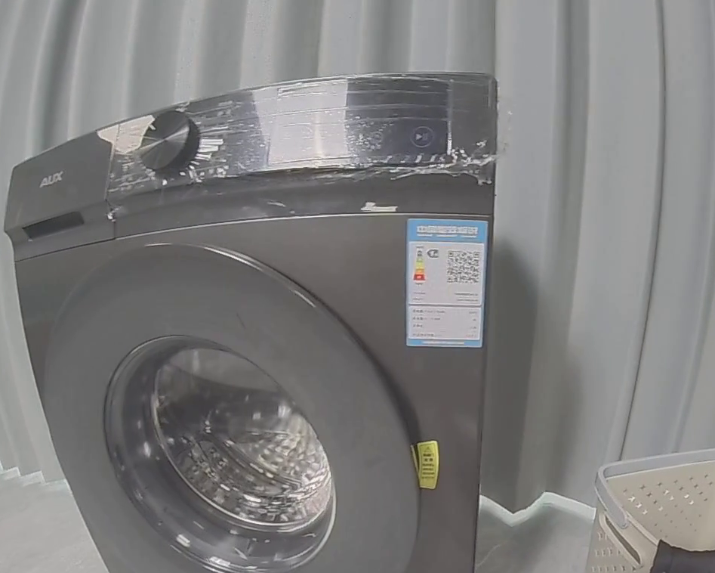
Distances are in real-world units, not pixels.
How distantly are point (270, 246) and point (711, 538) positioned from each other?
0.955m

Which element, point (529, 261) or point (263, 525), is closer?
point (263, 525)

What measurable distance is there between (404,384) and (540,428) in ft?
2.298

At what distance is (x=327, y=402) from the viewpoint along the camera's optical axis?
0.343 metres

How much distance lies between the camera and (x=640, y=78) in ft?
2.400

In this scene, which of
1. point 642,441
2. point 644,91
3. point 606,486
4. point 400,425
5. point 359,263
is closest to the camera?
point 400,425

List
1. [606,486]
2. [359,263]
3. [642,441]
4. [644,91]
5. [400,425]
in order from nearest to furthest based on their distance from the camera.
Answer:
[400,425]
[359,263]
[606,486]
[644,91]
[642,441]

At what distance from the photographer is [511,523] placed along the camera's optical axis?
845mm

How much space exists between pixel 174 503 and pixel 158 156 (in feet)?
1.409

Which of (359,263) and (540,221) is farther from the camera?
(540,221)

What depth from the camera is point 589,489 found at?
83.1 centimetres

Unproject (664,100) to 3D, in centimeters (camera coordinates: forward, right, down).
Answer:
(72.2, 65.5, -47.9)

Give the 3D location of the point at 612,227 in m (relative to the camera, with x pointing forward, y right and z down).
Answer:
(0.801, 0.571, -0.164)

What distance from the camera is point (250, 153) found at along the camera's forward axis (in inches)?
14.25

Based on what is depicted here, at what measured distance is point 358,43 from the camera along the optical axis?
0.844 meters

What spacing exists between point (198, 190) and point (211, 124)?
63 millimetres

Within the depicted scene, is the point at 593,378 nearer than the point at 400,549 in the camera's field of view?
No

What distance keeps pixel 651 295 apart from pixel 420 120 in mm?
800

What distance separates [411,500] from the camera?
319 millimetres

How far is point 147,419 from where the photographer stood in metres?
0.499

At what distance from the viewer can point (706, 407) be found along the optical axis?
763mm

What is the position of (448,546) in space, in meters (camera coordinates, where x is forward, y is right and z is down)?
(0.361, 0.090, 0.283)

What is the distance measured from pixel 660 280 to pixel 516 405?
0.491 m
